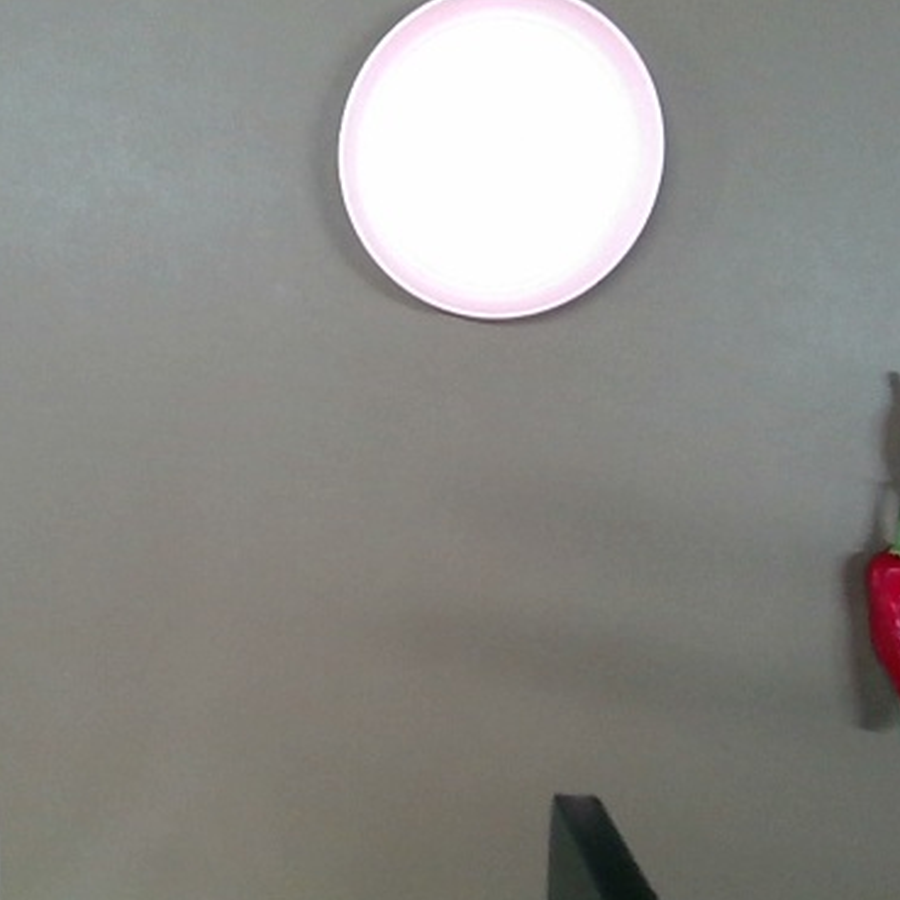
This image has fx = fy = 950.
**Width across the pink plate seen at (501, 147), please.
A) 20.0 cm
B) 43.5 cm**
A

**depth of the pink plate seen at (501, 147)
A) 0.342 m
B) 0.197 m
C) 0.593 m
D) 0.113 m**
C

